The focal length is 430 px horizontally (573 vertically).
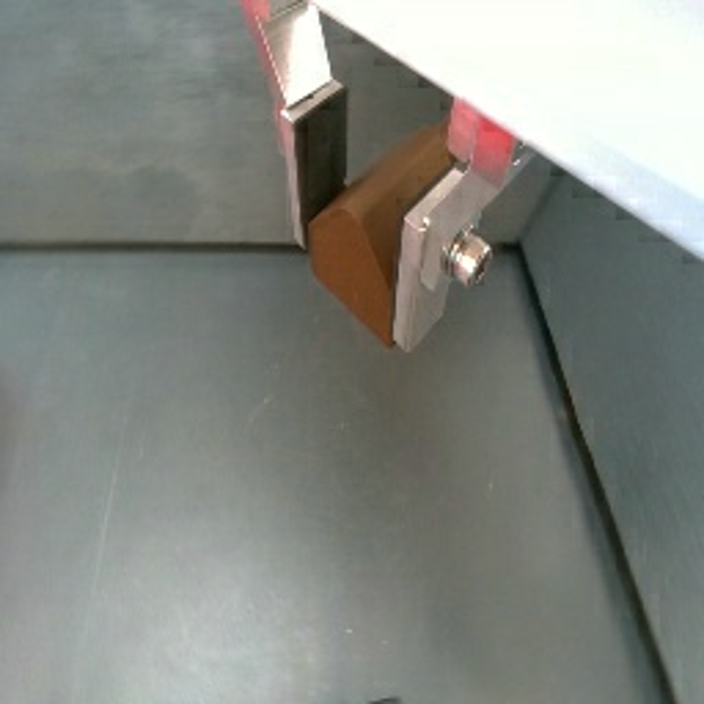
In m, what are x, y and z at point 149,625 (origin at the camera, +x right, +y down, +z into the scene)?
(-0.086, 0.091, 0.188)

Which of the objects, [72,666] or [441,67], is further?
[72,666]

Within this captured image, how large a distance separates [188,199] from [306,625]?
0.683ft

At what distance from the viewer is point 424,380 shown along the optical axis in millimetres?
255

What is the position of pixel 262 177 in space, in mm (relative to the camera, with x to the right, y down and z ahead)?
(-53, -86, 281)

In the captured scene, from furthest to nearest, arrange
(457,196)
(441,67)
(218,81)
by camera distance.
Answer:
(218,81) > (457,196) > (441,67)

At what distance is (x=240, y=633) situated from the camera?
18.8 cm

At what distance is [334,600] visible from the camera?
196 mm

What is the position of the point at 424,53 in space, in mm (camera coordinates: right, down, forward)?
(16, -43, 83)

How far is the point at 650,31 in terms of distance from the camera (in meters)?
0.061

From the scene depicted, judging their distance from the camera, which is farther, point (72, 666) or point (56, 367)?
point (56, 367)

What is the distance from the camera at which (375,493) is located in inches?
8.70

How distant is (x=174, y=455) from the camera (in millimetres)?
225

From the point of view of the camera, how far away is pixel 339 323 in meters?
0.271

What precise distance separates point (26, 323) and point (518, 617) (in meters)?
0.300

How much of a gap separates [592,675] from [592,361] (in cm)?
11.9

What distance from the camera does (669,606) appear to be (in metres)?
0.185

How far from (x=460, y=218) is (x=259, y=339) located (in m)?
0.173

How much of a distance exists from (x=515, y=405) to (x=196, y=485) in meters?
0.180

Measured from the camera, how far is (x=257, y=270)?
11.30 inches

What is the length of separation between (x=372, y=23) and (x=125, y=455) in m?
0.202

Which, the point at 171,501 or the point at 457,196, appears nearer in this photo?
the point at 457,196

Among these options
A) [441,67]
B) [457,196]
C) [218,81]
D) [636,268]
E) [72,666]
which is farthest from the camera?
[218,81]
